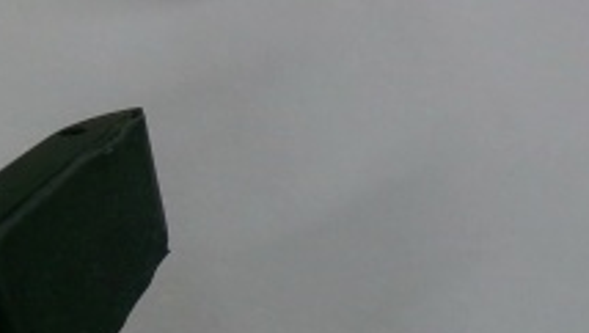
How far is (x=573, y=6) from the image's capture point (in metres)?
0.259

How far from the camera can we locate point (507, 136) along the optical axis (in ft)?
0.718

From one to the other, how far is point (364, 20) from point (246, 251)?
11.0cm

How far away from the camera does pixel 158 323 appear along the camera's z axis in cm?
17.5

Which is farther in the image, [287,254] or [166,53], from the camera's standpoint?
[166,53]

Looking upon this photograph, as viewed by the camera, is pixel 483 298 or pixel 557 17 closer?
pixel 483 298

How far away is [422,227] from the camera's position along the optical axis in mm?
197

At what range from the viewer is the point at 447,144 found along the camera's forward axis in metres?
0.215

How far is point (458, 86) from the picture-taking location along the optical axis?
229mm

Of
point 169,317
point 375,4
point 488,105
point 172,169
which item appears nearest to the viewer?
point 169,317

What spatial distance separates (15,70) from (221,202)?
0.273 ft

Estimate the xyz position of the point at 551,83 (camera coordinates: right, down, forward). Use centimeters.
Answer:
(10.6, -3.4, 23.4)

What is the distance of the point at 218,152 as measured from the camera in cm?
20.6

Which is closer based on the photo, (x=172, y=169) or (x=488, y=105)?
(x=172, y=169)

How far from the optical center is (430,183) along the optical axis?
206 mm

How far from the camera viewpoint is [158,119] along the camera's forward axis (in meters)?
0.211

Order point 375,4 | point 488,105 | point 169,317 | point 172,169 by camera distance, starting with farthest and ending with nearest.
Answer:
point 375,4, point 488,105, point 172,169, point 169,317

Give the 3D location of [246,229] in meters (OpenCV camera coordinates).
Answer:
(-0.014, 0.020, 0.192)

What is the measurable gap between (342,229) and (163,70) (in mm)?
86

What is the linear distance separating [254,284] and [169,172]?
1.86 inches

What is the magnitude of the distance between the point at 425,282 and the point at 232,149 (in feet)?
0.254

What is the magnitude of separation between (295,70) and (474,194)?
0.263 ft

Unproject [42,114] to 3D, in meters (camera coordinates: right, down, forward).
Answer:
(-0.079, -0.016, 0.209)
